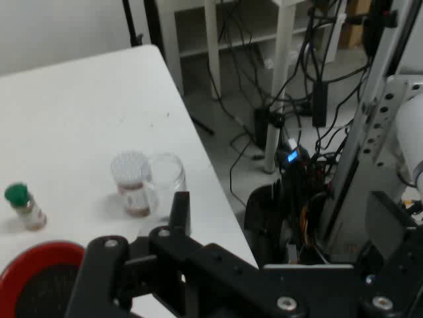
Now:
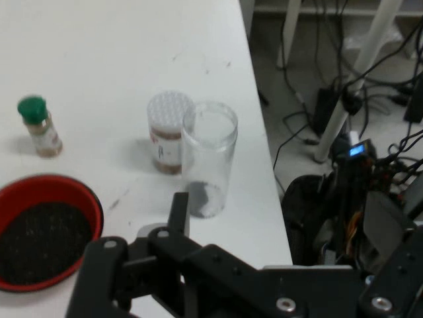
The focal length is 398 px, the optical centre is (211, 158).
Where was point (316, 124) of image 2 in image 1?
[259, 140]
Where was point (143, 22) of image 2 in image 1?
[87, 97]
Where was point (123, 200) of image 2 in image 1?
hidden
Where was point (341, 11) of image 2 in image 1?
[253, 41]
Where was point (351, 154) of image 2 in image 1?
[289, 160]
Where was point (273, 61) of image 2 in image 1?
[208, 95]
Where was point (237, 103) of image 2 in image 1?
[182, 145]
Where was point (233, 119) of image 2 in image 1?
[178, 163]
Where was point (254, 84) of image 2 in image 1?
[192, 126]
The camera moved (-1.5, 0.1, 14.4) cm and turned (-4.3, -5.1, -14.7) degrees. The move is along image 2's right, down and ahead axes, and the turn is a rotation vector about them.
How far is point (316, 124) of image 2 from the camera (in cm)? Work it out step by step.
Same point in image 1: (259, 140)
Lens distortion: small
With the camera's turn undone = (259, 140) rotated by (4.3, 5.1, 14.7) degrees = (302, 127)
Parallax in x = 302 − 316 = -14 px
Pixels from centre = 302 − 211 = 91 px
Depth = (focal length × move right − pixels from centre × move ahead) ÷ parallax = (398 × (-1.5) − 91 × 14.4) ÷ (-14) = (-597 − 1310.4) ÷ (-14) = -1907.4 ÷ (-14) = 136.2 cm
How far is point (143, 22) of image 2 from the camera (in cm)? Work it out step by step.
Same point in image 1: (87, 97)
Lens distortion: small
With the camera's turn undone = (87, 97) rotated by (4.3, 5.1, 14.7) degrees = (146, 43)
Parallax in y = 43 − 22 = 21 px
Pixels from centre = 43 − 158 = -115 px
Depth = (focal length × move down − pixels from centre × move ahead) ÷ parallax = (398 × 0.1 − (-115) × 14.4) ÷ 21 = (39.8 − (-1656)) ÷ 21 = 1695.8 ÷ 21 = 80.8 cm
